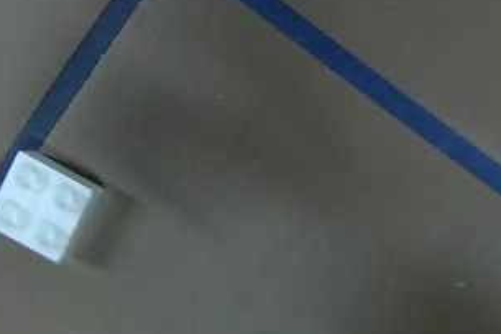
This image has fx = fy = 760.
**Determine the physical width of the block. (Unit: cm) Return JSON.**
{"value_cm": 3.5}

